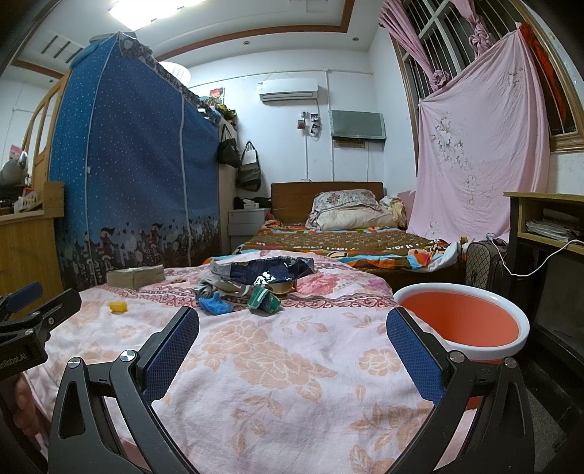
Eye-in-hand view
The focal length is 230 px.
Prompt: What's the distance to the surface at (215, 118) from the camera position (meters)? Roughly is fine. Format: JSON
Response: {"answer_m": 1.80}

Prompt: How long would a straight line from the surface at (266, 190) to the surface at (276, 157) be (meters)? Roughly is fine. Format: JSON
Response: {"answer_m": 0.44}

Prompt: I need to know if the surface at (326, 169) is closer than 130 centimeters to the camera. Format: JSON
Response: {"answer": false}

